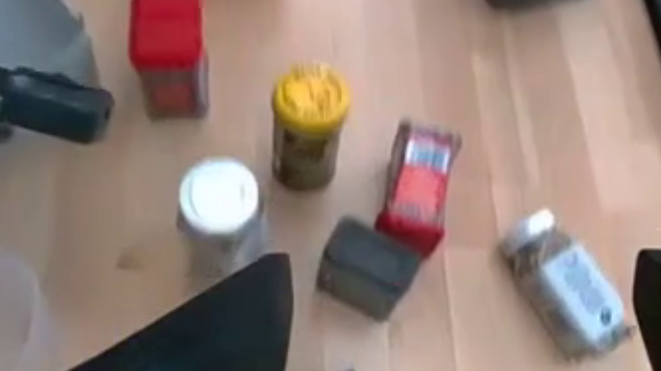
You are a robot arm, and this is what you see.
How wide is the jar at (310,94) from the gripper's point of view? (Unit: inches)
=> About 1.7 inches across.
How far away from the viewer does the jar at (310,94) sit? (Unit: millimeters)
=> Estimated at 413 millimeters.
